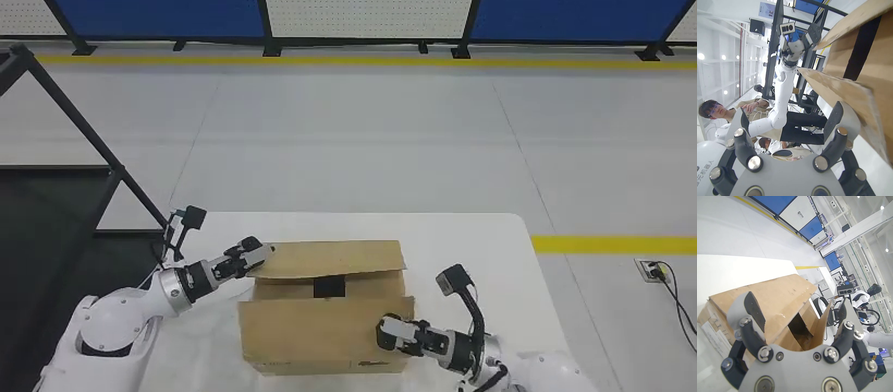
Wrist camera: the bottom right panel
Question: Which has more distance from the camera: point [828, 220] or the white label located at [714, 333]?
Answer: point [828, 220]

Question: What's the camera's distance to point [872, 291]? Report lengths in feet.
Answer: around 5.4 feet

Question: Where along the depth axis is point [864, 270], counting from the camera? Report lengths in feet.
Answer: around 17.2 feet

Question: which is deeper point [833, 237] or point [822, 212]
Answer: point [833, 237]

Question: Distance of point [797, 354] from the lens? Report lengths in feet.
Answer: around 0.2 feet

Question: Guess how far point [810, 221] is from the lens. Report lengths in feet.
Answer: around 10.5 feet

